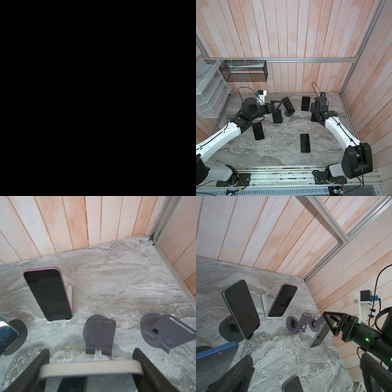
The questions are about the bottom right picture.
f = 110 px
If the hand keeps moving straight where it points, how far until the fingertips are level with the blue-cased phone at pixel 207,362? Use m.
It's 0.047 meters.
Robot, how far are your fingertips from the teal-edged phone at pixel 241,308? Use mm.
Around 252 millimeters to the teal-edged phone at pixel 241,308.
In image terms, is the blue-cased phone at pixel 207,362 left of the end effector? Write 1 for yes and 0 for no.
1
